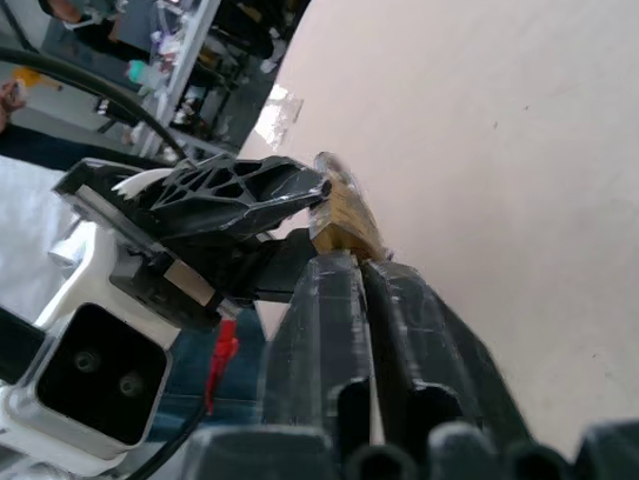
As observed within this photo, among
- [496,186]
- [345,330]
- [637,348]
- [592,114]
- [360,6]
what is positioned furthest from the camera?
[360,6]

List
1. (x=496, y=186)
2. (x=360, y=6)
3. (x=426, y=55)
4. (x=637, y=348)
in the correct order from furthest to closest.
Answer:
(x=360, y=6), (x=426, y=55), (x=496, y=186), (x=637, y=348)

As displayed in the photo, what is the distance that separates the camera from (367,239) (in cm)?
11.0

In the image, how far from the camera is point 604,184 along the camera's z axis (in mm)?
178

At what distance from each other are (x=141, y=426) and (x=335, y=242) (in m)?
0.100

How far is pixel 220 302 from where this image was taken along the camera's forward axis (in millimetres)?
169

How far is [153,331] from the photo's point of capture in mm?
176

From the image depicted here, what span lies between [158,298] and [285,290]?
45 mm

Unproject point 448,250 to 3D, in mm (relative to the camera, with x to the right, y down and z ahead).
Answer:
(66, 5, 235)

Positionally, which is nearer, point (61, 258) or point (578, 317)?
point (578, 317)

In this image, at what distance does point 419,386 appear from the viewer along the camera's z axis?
0.062m

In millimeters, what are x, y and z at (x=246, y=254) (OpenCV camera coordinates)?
(-28, 6, 177)

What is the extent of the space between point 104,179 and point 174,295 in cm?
4.6

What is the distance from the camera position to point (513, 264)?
0.661 ft

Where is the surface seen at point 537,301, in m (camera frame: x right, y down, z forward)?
(0.088, 0.025, 0.187)

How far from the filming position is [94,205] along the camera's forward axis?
0.498 ft

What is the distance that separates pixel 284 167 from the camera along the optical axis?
0.126 metres

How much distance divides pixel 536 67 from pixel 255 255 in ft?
0.542

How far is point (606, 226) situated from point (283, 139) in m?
0.370

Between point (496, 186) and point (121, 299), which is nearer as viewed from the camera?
point (121, 299)

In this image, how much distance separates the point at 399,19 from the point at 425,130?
124 millimetres

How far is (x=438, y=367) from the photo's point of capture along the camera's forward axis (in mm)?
64
